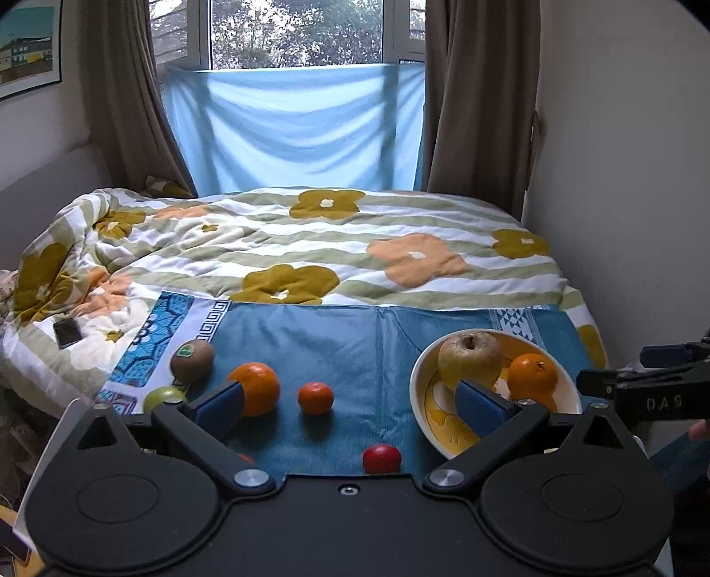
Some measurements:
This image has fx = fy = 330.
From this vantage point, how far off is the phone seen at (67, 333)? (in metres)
0.677 m
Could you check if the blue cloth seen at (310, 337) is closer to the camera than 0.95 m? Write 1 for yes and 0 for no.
1
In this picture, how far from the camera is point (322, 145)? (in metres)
1.498 m
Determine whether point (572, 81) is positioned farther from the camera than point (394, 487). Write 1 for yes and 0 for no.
1
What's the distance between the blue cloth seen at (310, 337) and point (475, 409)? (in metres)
0.329 m
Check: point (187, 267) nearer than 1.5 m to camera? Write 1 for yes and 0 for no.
1
